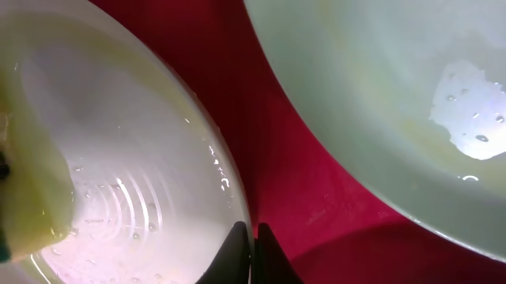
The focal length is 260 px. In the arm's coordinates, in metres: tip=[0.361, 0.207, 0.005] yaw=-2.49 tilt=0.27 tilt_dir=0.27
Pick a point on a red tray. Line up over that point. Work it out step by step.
Red tray: at (317, 196)
Going straight down, the gripper lands at: (256, 219)
Offset right in the image ≈ 0.023 m
Offset up in the image ≈ 0.014 m
Image right, in the arm's axes = (cos(yaw), sin(yaw)) = (cos(-2.49), sin(-2.49)) = (-0.795, -0.606)
Image up, in the arm's axes = (-sin(yaw), cos(yaw)) = (0.606, -0.795)
Move = offset right · image right + offset up · image up = 0.023 · (-0.795, -0.606) + 0.014 · (0.606, -0.795) = (-0.010, -0.025) m
New position = tip + move = (0.361, 0.207) + (-0.010, -0.025) = (0.351, 0.182) m
Distance to move = √((-0.010)² + (-0.025)²) = 0.027 m
Lined up before moving (within 0.02 m)? 0.027 ≥ 0.02, so no
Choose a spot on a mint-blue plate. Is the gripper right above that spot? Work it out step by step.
Mint-blue plate: at (379, 94)
Going straight down, the gripper lands at: (256, 219)
Offset right in the image ≈ 0.037 m
Offset up in the image ≈ 0.054 m
Image right, in the arm's axes = (cos(yaw), sin(yaw)) = (cos(-2.49), sin(-2.49)) = (-0.795, -0.606)
Image up, in the arm's axes = (-sin(yaw), cos(yaw)) = (0.606, -0.795)
Move = offset right · image right + offset up · image up = 0.037 · (-0.795, -0.606) + 0.054 · (0.606, -0.795) = (0.003, -0.065) m
New position = tip + move = (0.361, 0.207) + (0.003, -0.065) = (0.364, 0.142) m
Distance to move = √(0.003² + (-0.065)²) = 0.065 m
Lined up (within 0.02 m)? 0.065 ≥ 0.02, so no
